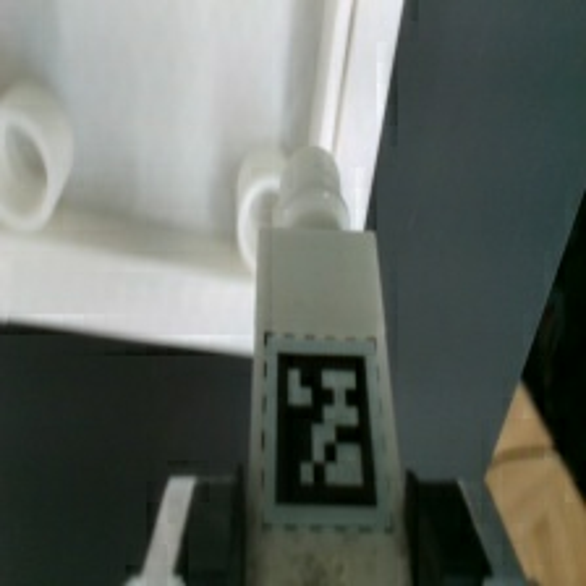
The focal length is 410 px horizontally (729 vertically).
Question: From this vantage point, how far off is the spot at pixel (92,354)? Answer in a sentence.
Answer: The range from the camera to the spot at pixel (92,354) is 0.246 meters.

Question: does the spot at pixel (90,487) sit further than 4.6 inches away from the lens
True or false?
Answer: true

